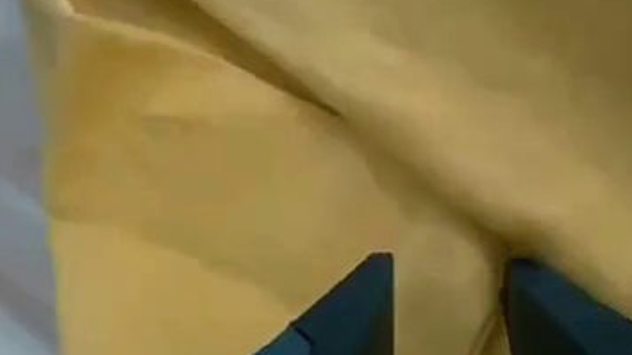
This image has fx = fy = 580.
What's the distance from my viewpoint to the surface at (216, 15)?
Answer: 15.0 cm.
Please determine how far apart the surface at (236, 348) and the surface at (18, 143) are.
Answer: 9.6 cm.
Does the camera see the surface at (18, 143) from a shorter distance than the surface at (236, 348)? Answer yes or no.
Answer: No.
